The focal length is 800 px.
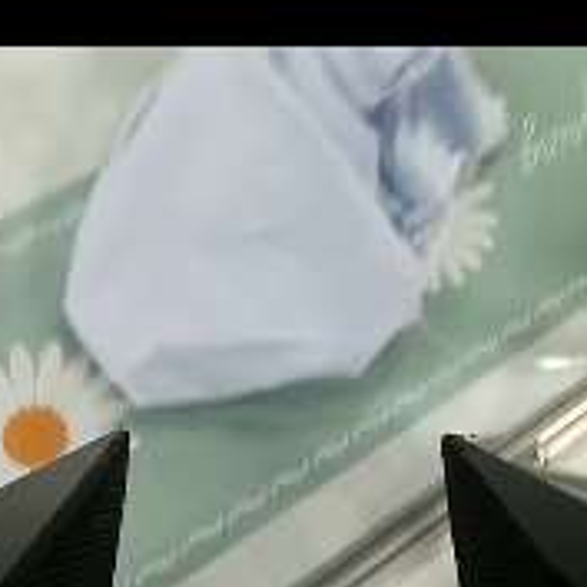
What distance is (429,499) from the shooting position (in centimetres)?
56.2

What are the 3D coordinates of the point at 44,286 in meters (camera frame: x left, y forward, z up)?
(0.155, 0.500, 0.004)

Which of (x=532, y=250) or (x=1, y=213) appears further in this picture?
(x=532, y=250)

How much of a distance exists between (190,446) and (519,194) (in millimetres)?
316

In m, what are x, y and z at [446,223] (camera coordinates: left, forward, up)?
(-0.113, 0.595, 0.052)

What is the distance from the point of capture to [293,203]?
56.0 centimetres

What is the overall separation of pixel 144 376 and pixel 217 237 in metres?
0.105

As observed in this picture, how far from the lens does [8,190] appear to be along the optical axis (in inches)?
19.72

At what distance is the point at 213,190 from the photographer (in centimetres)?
54.2

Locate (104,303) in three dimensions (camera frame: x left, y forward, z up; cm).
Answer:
(12.1, 50.9, -0.6)

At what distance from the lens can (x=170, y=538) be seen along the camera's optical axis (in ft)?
1.651

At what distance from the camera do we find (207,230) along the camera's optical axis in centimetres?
53.7

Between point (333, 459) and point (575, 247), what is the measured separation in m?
0.260

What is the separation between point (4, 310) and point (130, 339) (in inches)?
3.09

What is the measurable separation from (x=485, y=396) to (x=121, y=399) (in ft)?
0.872

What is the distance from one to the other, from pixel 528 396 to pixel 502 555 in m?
0.530

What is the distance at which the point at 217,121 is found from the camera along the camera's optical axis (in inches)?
21.62

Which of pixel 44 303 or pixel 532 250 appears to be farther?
pixel 532 250

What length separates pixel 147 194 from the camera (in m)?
0.528

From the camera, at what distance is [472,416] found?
1.910ft
